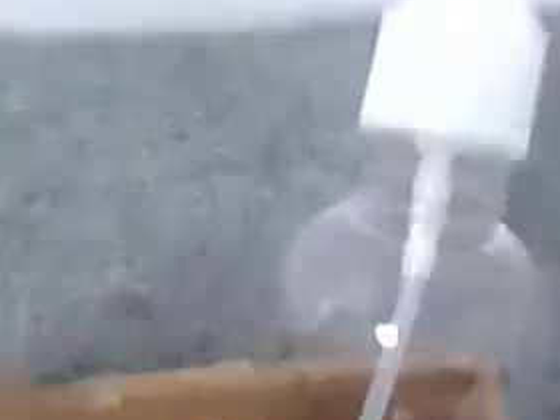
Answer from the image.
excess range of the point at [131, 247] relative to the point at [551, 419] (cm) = 5.9
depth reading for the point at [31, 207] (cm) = 31.1
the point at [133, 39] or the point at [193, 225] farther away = point at [133, 39]
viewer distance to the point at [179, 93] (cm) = 33.7
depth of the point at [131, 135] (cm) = 32.7
